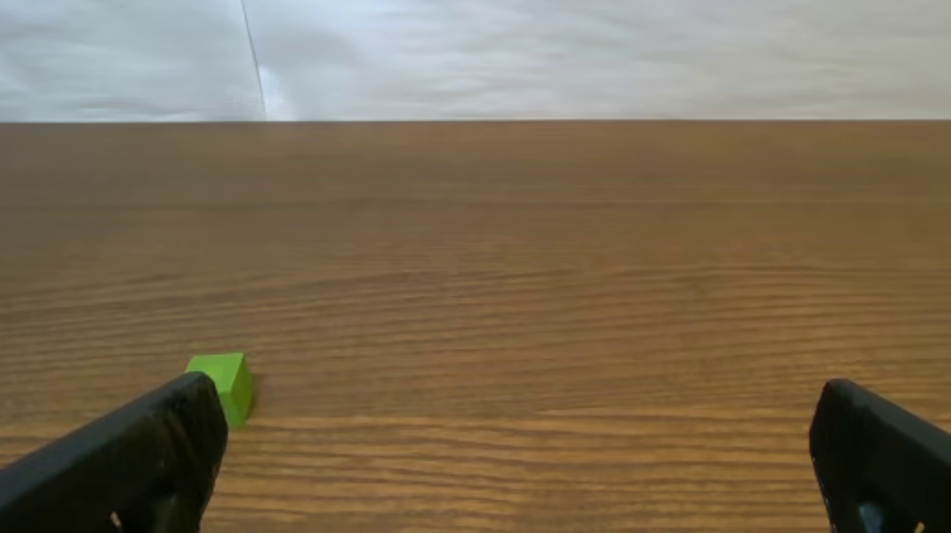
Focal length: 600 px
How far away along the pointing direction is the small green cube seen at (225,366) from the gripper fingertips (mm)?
About 156 mm.
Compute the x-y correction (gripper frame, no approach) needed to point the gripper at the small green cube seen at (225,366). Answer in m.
Left: 0.149 m and down: 0.132 m.
